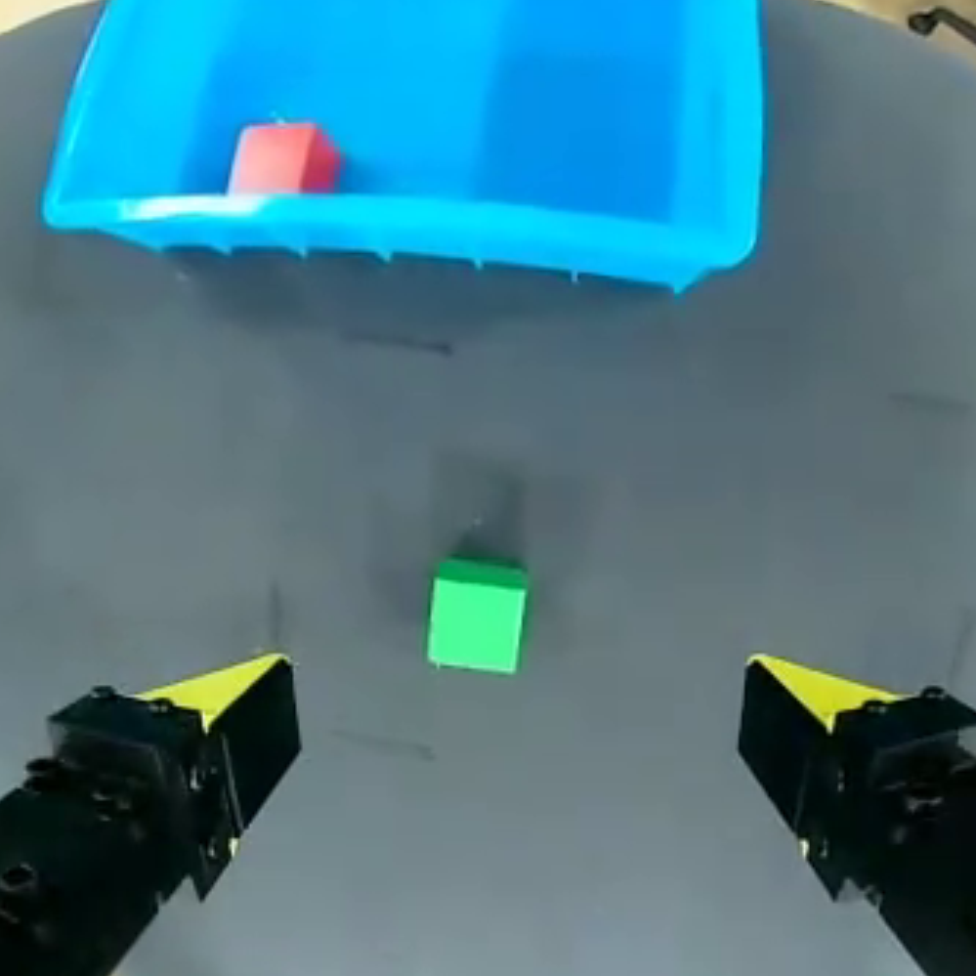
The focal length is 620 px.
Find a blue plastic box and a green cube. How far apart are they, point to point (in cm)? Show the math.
Blue plastic box: pixel (505, 13), depth ≈ 20.5 cm
Green cube: pixel (479, 599), depth ≈ 19.3 cm
Offset across the image ≈ 22.4 cm
Depth offset = 20.5 − 19.3 = 1.2 cm
Total distance = √(offset across the image² + depth offset²) = √(22.4² + 1.2²) = 22.4 cm
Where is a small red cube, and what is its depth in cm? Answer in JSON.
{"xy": [282, 159], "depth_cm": 18.2}
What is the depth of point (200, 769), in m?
0.067
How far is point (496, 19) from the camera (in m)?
0.206
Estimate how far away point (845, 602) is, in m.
0.219
